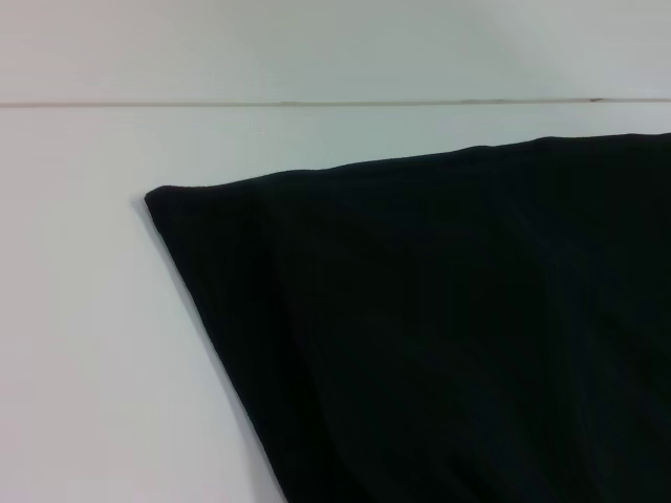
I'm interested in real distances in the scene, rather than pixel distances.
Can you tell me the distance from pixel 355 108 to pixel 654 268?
0.650ft

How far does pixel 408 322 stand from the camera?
0.912ft

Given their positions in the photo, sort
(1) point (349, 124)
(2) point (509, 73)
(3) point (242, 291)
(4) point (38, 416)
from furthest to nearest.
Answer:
(2) point (509, 73), (1) point (349, 124), (3) point (242, 291), (4) point (38, 416)

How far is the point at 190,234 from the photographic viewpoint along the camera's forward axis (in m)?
0.276

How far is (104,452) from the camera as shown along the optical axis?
205 mm

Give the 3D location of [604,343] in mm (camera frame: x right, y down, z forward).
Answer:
(134, 43, 312)

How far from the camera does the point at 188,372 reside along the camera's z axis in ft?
0.766

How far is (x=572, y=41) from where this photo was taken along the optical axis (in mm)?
587

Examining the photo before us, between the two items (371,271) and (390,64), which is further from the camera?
(390,64)

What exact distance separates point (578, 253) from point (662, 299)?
0.051 m

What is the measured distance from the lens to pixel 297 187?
314 mm

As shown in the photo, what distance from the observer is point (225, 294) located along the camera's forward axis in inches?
10.22

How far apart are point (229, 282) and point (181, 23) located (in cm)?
21.0

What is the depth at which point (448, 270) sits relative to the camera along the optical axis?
12.16 inches

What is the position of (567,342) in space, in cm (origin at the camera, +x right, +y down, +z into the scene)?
(11.1, 4.1, 30.0)

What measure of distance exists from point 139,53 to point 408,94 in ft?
0.563

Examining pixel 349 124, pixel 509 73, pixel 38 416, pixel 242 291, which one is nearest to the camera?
pixel 38 416

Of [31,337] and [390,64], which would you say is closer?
[31,337]

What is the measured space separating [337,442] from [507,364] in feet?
0.312

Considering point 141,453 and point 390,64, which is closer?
point 141,453

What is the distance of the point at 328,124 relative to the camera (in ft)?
1.223

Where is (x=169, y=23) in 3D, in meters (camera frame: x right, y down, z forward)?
(-0.097, -0.141, 0.393)

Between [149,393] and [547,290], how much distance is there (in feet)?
0.655
